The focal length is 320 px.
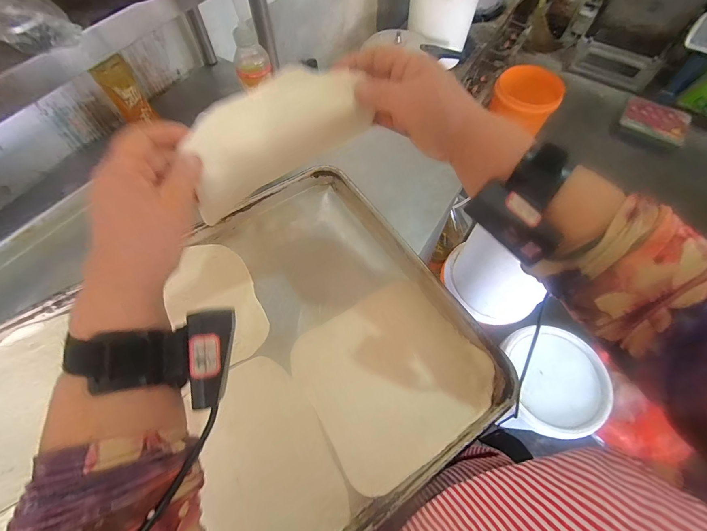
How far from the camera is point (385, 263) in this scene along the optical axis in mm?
438

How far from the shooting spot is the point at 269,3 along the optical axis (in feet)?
3.564

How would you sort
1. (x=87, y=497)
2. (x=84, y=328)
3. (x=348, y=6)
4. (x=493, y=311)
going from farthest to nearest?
1. (x=348, y=6)
2. (x=493, y=311)
3. (x=84, y=328)
4. (x=87, y=497)

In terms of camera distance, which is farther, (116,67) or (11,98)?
(116,67)

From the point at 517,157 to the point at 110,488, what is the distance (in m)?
0.337

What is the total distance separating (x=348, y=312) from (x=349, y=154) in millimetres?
455

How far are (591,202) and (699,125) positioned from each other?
2648 mm

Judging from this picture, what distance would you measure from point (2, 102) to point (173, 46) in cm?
56.4

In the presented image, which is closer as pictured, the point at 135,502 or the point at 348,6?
the point at 135,502

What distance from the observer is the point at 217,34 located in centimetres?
91.4

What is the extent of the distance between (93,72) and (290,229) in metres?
0.550

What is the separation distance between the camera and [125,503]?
0.572ft

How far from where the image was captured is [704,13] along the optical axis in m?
1.585

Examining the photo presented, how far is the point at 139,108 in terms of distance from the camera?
693 mm

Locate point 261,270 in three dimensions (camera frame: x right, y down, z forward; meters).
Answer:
(-0.124, 0.007, 0.431)

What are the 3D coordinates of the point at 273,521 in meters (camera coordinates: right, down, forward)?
(-0.078, 0.250, 0.311)

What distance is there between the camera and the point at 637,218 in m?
0.224

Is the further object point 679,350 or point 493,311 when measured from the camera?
point 493,311

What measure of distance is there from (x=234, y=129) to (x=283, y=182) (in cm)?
20.4

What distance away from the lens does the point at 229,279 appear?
1.373 ft

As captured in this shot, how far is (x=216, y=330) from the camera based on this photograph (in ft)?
0.767

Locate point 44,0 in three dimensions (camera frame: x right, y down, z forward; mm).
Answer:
(-396, -339, 409)

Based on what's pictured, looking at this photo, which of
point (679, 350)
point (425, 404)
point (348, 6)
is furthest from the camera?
point (348, 6)
